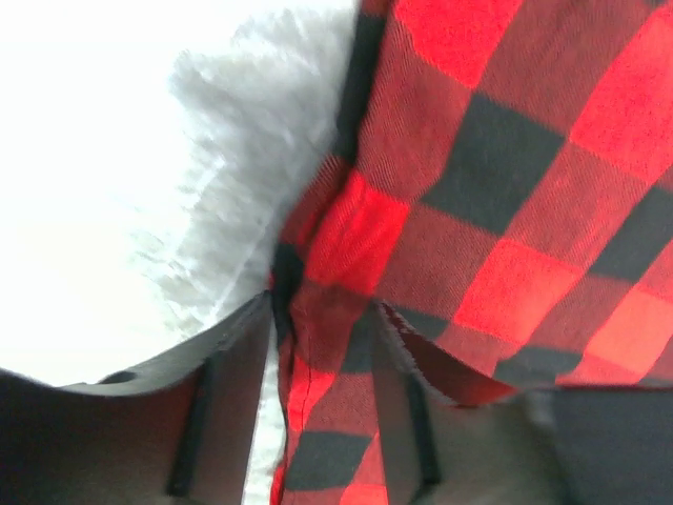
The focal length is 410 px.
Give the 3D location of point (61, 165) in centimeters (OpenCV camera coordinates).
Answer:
(-7.7, -2.5, 11.5)

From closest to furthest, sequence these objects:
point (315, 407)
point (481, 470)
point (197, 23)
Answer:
point (481, 470) < point (197, 23) < point (315, 407)

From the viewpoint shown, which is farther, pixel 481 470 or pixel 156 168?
pixel 156 168

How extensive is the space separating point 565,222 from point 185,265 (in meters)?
0.14

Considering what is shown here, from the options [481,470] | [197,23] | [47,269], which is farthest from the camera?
[47,269]

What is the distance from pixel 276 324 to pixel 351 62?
0.10m

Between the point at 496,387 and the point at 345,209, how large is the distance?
0.245 ft

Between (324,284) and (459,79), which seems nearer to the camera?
(459,79)

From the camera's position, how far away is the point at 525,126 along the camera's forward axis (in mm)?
131

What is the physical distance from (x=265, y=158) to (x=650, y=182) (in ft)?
0.46

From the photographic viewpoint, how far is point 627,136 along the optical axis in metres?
0.14

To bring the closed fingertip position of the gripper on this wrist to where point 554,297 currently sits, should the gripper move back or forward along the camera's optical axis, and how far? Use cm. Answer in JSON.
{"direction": "forward", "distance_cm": 2.2}

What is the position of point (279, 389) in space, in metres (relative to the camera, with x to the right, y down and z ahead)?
(-0.024, 0.058, 0.176)

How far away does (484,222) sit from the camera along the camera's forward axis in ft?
0.48

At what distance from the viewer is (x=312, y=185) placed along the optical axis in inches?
5.18

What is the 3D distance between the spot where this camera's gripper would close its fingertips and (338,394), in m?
0.05

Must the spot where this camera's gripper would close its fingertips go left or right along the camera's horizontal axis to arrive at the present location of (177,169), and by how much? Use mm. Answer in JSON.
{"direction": "left", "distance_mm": 41}

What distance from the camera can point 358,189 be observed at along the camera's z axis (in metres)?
0.13

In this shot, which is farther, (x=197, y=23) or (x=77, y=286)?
(x=77, y=286)

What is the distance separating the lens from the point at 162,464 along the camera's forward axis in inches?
2.45

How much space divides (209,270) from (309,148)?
5.4 centimetres

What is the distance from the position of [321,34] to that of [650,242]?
0.15 meters

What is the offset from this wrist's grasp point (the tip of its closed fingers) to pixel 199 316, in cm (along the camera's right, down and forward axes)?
(-4.4, 0.5, 0.1)

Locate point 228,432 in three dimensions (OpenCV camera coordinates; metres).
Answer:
(-0.025, 0.042, 0.096)

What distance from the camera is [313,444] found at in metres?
0.19

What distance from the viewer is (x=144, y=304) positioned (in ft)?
0.47

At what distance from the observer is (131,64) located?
10.6 centimetres
